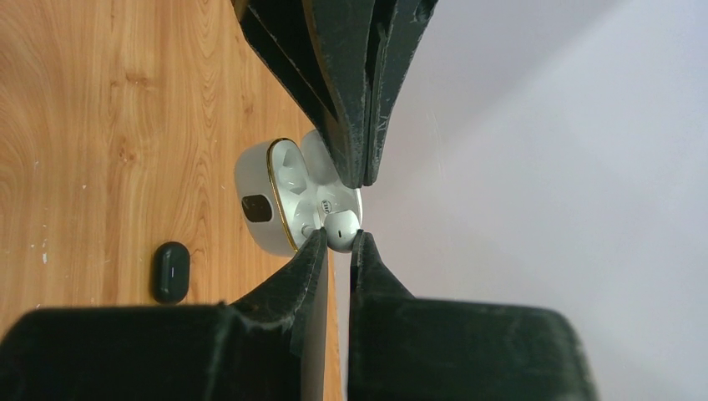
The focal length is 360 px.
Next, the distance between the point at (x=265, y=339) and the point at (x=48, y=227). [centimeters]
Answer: 35.4 cm
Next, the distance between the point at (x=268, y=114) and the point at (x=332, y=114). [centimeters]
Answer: 51.0 cm
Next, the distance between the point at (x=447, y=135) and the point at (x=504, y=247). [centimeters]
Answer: 22.5 cm
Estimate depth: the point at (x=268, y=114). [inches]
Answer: 24.0 in
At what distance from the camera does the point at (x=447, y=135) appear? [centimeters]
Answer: 66.8 cm
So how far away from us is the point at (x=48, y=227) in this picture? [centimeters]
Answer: 30.1 cm
